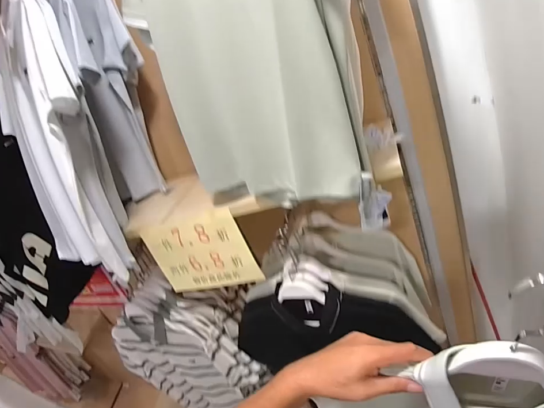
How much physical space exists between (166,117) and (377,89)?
674 mm

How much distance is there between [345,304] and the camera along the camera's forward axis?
796 millimetres

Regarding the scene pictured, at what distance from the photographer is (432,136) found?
2.892 feet

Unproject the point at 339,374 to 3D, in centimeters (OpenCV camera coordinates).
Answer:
(5.8, 18.1, 33.8)

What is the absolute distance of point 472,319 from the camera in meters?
1.227

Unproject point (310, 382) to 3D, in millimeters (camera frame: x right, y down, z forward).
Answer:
(28, 196, 353)

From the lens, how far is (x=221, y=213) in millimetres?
809

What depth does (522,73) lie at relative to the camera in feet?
2.428

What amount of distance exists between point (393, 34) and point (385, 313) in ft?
2.321

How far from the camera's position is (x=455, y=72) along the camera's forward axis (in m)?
0.885

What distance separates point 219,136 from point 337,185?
25.2 centimetres

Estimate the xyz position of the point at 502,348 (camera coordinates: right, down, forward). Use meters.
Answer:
(0.195, 0.142, 0.252)

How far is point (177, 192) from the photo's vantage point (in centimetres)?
102.5

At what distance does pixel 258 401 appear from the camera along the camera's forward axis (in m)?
0.388

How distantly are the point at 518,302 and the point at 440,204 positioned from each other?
0.654 meters

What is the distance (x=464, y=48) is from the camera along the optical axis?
2.711ft
